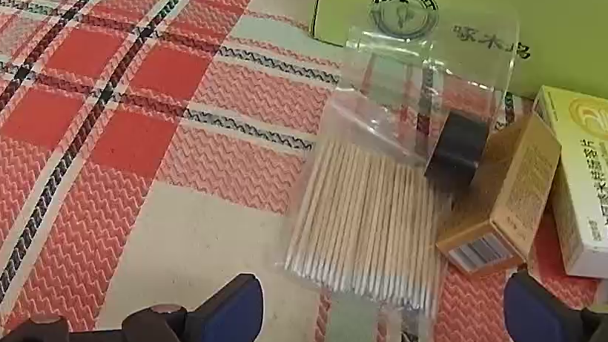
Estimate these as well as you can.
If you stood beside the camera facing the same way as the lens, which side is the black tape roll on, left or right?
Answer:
right
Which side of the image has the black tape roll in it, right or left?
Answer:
right
